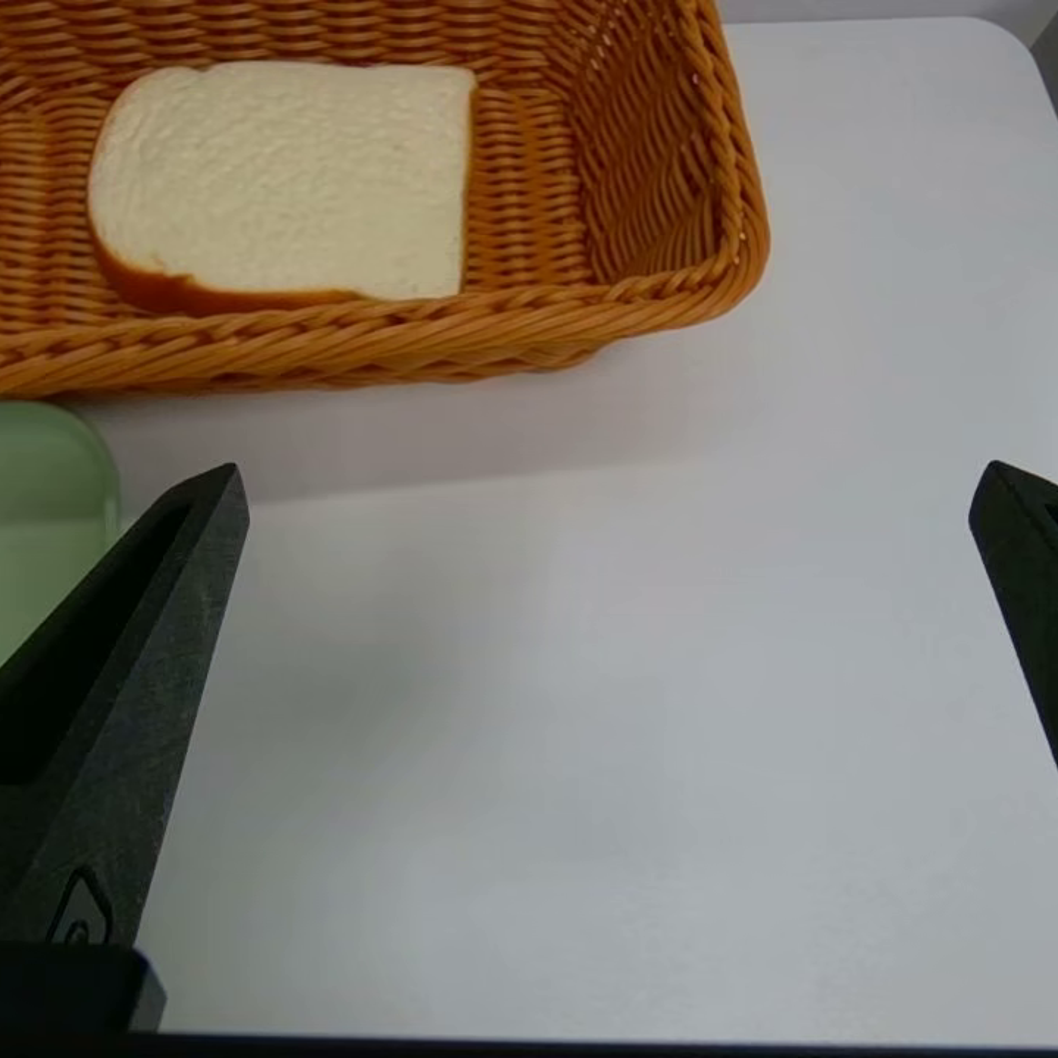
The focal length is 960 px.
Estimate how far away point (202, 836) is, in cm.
29.5
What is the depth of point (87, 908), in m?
0.072
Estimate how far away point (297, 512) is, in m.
0.333
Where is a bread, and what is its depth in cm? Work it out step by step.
Location: (276, 166)
Edge pixels: (88, 188), (465, 188)
Size in pixels = 465 − 88 = 377 px
True size ≈ 13.0 cm
Depth = focal length × true size ÷ size in pixels = 960 × 13.0 ÷ 377 = 33.1 cm
